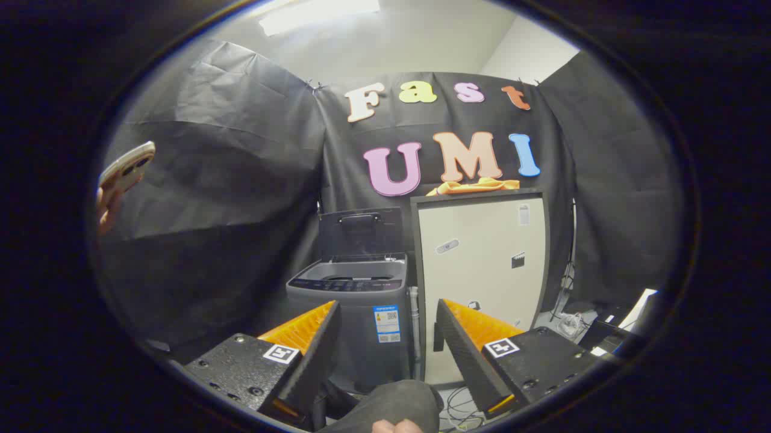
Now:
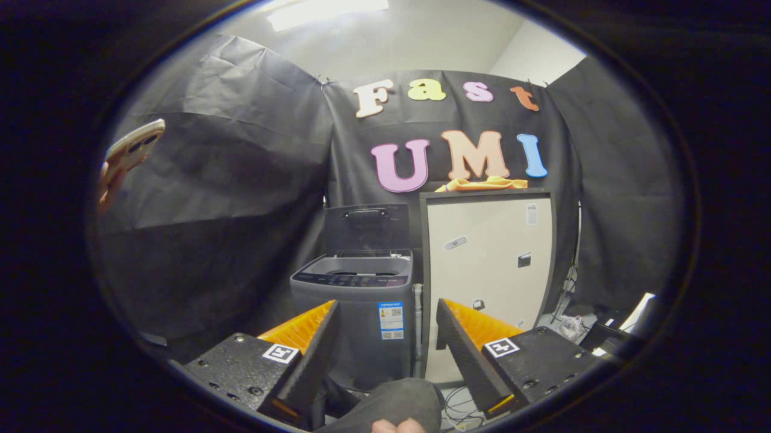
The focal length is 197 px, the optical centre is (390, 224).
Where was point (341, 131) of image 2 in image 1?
[333, 136]
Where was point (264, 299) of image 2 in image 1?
[262, 305]
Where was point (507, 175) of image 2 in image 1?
[499, 176]
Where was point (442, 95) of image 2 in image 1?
[433, 97]
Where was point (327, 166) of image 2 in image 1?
[320, 171]
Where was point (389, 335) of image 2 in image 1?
[386, 338]
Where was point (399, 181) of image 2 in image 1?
[391, 184]
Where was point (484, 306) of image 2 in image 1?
[479, 307]
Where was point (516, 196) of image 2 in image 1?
[507, 198]
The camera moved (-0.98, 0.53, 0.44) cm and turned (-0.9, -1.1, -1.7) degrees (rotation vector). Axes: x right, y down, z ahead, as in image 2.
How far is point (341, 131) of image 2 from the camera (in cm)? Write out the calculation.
Match in image 1: (333, 136)
Lens distortion: too large to triangulate
Estimated depth ≈ 94.6 cm
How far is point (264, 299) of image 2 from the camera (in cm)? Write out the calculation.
Match in image 1: (262, 305)
Lens distortion: too large to triangulate
Estimated depth ≈ 59.3 cm
